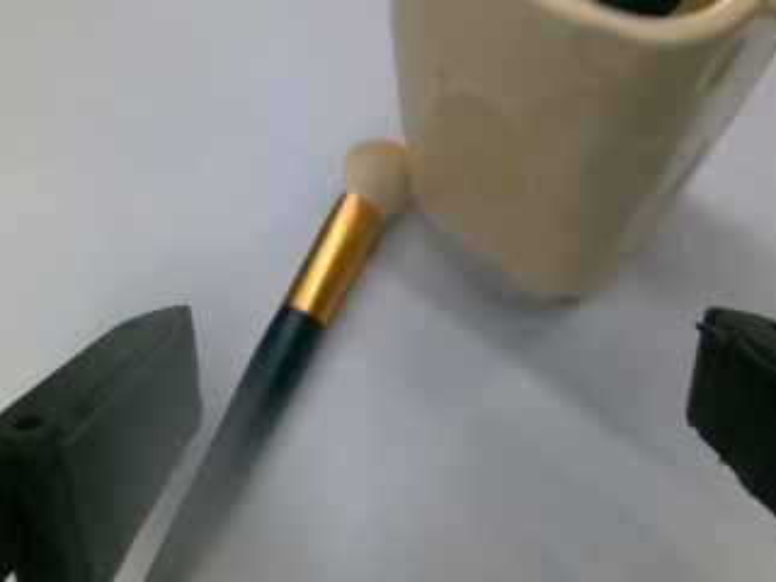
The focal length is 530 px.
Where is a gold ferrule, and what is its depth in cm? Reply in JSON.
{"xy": [347, 236], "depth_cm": 18.3}
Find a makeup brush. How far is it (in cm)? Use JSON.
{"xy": [374, 197], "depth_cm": 18.8}
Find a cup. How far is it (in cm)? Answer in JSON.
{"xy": [571, 98], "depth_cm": 10.4}
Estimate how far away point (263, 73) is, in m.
0.252
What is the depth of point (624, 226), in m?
0.141
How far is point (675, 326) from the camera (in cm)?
17.5
